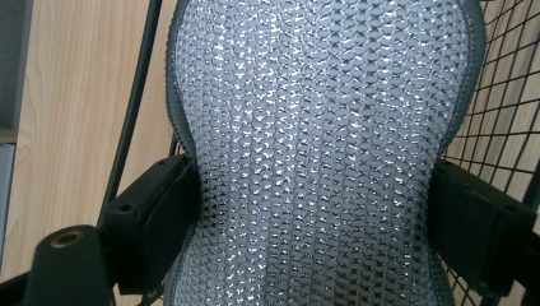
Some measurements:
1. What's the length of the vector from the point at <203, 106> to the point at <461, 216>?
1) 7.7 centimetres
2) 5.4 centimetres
1
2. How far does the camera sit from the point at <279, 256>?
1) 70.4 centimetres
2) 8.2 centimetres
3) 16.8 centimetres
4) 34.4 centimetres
2
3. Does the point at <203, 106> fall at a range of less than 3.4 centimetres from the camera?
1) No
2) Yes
1
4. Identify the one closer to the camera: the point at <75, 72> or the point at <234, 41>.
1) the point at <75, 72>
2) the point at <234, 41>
2
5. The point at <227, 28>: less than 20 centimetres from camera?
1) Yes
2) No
1
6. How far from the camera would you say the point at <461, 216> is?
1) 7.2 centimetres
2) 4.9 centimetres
1
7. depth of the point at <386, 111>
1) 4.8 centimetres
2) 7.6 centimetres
2
